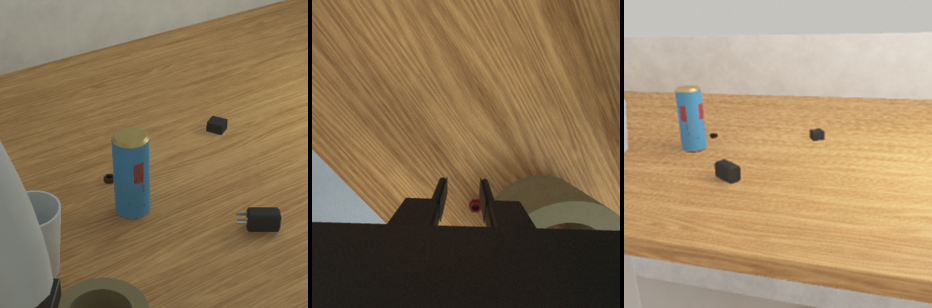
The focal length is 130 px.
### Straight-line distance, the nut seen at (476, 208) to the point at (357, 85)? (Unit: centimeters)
Roughly 17.2 centimetres.

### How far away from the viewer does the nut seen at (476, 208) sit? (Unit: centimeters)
Roughly 15.6 centimetres.

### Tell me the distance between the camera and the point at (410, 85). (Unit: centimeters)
Roughly 12.5 centimetres.

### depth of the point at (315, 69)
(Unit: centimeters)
Roughly 12.2 centimetres.

